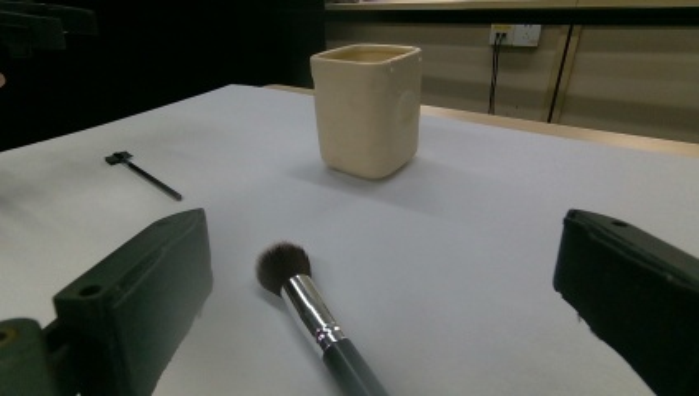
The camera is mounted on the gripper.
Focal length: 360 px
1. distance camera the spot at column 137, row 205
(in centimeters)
Roughly 33.0 centimeters.
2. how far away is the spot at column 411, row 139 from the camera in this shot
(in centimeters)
Roughly 34.5 centimeters from the viewpoint.
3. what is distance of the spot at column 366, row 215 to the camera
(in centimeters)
The depth is 29.4 centimeters.
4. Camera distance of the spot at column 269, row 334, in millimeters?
It's about 199 millimeters away.
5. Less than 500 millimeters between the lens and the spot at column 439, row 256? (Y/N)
Y
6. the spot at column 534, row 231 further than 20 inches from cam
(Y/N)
N
